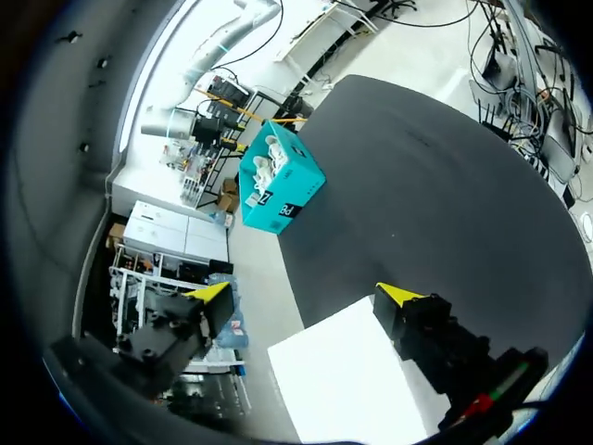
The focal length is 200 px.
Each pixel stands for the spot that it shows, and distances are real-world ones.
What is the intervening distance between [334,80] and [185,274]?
353.9cm

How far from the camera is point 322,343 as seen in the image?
29.0cm

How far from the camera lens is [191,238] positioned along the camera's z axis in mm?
2855

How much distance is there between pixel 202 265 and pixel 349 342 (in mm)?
3071

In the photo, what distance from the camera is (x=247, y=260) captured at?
2.586 meters

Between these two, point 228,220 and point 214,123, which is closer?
point 214,123

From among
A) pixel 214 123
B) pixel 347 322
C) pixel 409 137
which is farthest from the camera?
pixel 214 123

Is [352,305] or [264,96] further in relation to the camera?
[264,96]

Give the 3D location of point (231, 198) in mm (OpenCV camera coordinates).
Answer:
(-1243, -339, 3313)

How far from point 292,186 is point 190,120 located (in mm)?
392

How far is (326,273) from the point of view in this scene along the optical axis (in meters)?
0.520

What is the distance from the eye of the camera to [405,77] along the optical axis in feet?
4.278

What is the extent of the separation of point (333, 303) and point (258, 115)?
3237mm

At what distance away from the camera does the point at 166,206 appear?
292.6 centimetres

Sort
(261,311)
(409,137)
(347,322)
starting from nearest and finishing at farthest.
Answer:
(347,322) → (409,137) → (261,311)

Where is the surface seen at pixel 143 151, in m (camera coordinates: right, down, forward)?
(-3.008, -1.262, 2.648)

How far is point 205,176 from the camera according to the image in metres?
3.016

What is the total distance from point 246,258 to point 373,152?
2441 mm

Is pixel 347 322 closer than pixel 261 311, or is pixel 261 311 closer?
pixel 347 322

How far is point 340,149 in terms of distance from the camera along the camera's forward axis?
1.987 feet

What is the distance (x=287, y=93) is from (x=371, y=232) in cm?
322.6

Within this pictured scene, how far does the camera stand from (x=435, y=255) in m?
0.312

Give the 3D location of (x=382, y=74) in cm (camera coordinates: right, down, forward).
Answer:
(86.9, -153.5, 154.1)
